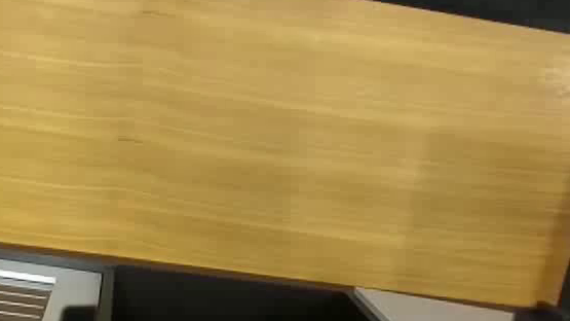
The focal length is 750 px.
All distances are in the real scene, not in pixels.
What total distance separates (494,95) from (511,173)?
0.106m

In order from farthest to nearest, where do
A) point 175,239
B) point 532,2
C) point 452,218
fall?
point 532,2, point 452,218, point 175,239

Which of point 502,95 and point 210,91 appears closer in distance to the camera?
point 210,91

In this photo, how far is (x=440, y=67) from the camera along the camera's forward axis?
100.9cm

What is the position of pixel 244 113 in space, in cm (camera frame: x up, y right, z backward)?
(5.9, -5.2, -97.0)

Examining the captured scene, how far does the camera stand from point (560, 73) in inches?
40.98

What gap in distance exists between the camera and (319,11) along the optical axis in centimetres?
97.3

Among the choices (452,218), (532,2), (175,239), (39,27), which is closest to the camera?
(39,27)

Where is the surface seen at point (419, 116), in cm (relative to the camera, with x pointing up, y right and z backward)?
(5.3, 16.7, -101.2)

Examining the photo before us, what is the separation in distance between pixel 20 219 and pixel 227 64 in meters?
0.329

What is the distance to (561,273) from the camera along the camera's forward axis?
107.7cm

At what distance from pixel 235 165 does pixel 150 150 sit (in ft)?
0.364

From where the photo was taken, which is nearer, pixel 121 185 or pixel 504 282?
pixel 121 185

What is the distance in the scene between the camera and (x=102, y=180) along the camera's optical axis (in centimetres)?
94.3

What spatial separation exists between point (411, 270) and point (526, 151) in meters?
0.210

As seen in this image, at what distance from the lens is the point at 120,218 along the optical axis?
3.127 feet

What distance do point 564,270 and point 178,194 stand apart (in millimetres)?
532

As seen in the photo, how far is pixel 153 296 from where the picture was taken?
2.960 ft

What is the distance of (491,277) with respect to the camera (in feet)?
3.469

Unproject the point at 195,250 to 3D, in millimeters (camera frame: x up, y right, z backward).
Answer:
(-117, -117, -976)

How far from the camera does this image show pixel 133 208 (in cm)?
95.5

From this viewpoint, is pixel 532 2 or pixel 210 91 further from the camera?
pixel 532 2

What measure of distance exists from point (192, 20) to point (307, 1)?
0.143m
